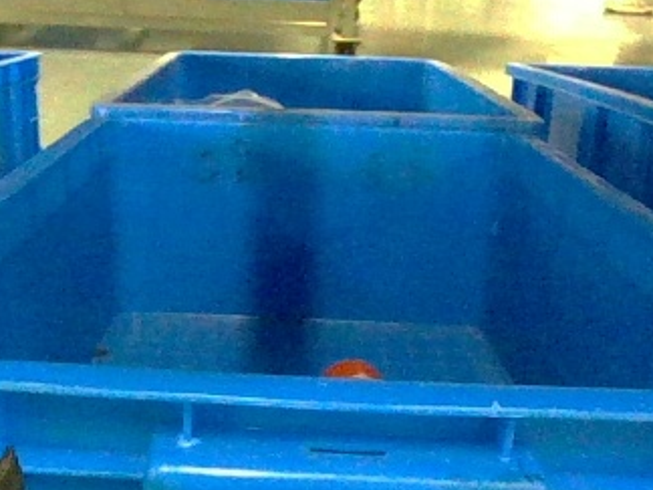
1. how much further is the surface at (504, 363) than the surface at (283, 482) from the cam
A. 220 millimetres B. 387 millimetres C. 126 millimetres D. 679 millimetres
B
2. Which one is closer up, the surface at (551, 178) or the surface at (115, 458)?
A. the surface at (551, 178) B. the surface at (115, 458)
B
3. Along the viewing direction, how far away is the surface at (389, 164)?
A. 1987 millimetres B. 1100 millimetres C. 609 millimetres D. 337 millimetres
C
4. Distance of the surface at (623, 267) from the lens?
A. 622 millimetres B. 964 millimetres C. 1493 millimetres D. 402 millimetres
D
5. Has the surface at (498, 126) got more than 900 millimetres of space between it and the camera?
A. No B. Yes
A
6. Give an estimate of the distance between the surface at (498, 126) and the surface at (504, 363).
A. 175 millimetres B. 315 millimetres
A
